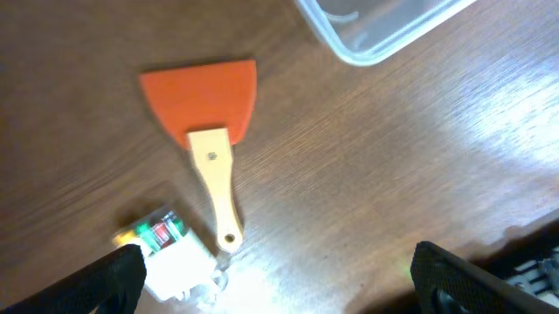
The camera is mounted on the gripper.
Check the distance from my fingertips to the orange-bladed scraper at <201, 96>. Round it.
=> The orange-bladed scraper at <201, 96> lies roughly 18 centimeters from the fingertips.
